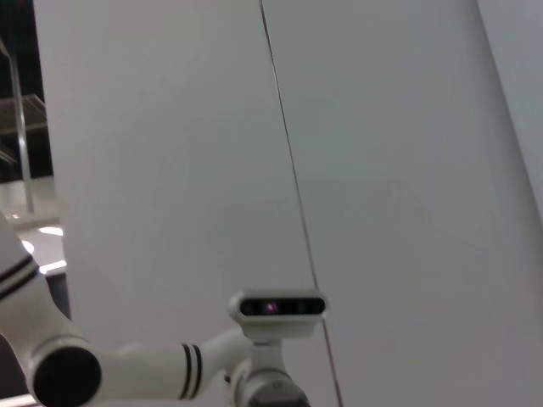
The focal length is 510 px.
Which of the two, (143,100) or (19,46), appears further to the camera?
(19,46)

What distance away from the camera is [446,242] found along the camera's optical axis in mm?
816

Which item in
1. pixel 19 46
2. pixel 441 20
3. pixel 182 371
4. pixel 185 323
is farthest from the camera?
pixel 19 46

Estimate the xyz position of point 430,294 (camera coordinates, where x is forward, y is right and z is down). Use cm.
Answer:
(80.0, 23.7, 13.9)

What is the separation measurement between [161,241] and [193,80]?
0.903 feet

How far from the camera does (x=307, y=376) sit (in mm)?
774

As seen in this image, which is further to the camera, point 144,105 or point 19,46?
point 19,46

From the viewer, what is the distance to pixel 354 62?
0.87 metres

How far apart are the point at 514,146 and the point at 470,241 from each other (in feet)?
0.58

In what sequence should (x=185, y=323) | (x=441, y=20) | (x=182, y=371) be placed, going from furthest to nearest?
(x=441, y=20) > (x=185, y=323) > (x=182, y=371)

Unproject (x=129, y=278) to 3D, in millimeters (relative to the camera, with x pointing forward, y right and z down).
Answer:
(795, -228, 113)

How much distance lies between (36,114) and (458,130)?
131.72 inches

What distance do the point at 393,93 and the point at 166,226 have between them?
0.43m

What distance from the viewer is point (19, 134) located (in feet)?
11.73

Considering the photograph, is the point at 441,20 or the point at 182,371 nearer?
the point at 182,371

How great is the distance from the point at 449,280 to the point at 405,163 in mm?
198

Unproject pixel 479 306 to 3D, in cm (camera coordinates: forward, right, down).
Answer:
(79.8, 31.2, 15.6)

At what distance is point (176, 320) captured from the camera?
0.78m

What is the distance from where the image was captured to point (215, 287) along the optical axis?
795 millimetres

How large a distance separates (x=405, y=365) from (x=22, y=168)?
3459 millimetres

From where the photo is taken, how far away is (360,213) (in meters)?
0.82

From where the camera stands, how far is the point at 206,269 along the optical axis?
31.54 inches

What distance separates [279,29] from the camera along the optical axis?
2.894 feet
